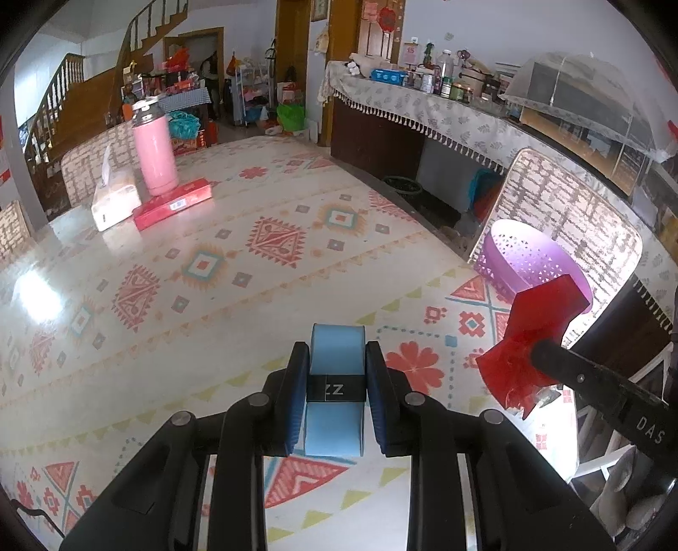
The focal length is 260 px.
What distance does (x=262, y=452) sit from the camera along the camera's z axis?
0.07 metres

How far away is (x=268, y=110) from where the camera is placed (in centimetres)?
313.1

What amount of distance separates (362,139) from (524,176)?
1133mm

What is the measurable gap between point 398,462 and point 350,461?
3.5 cm

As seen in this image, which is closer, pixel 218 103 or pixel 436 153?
pixel 436 153

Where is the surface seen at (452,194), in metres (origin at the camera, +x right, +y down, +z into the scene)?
(0.798, -0.603, 1.604)

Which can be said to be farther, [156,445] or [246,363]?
[246,363]

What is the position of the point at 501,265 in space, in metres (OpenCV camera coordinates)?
(0.205, -0.020, 0.278)

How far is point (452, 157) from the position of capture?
4.789 feet

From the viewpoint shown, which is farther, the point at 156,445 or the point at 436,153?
the point at 436,153

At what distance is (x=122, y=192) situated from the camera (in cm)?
30.0

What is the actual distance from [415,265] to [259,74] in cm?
406.7

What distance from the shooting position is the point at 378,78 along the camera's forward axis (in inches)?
41.09

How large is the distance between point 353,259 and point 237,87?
13.282 ft

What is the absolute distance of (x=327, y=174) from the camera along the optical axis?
438 millimetres

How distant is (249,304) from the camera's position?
0.24 metres

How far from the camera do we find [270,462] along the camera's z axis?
0.481 feet
